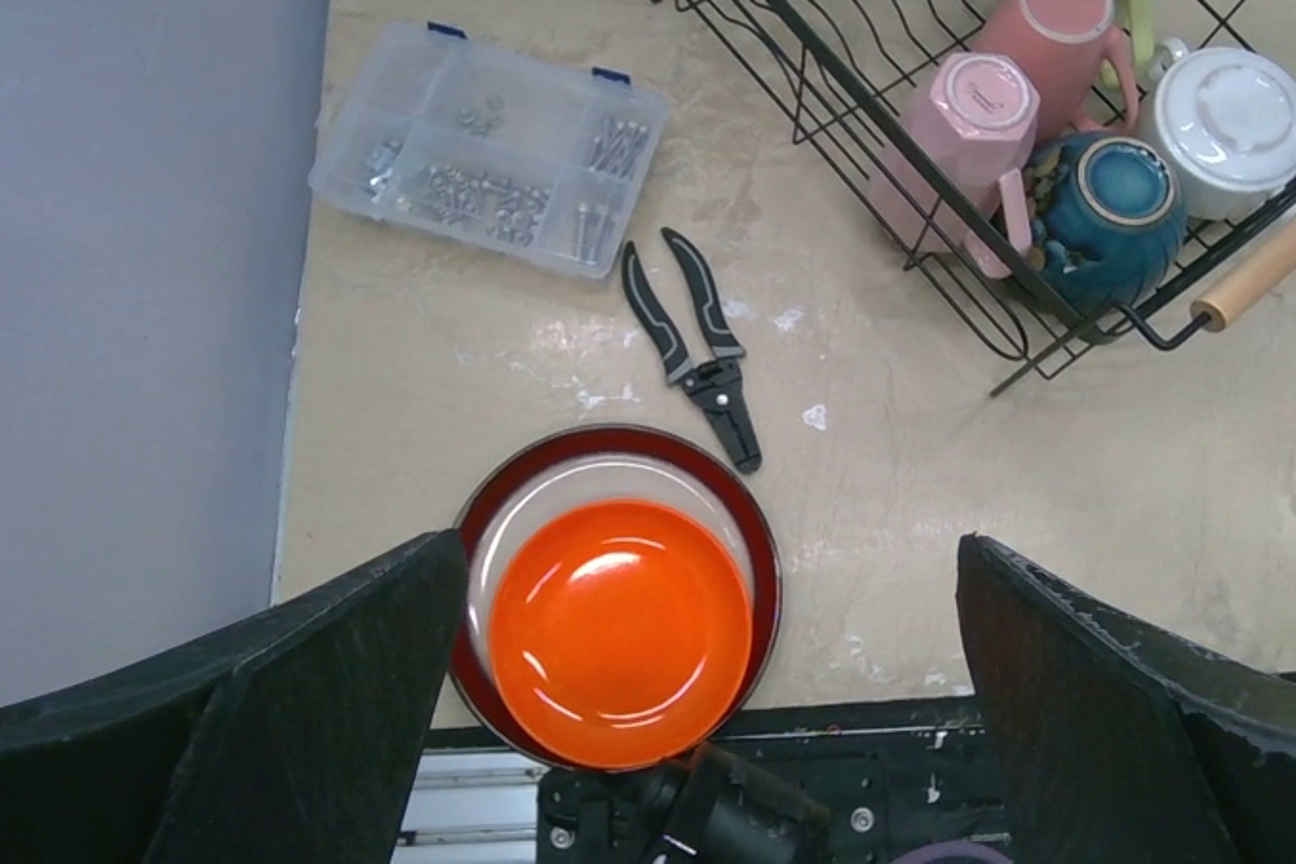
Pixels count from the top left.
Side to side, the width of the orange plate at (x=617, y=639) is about 5.9 inches.
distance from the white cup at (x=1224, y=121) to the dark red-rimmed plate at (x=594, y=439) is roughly 17.7 inches
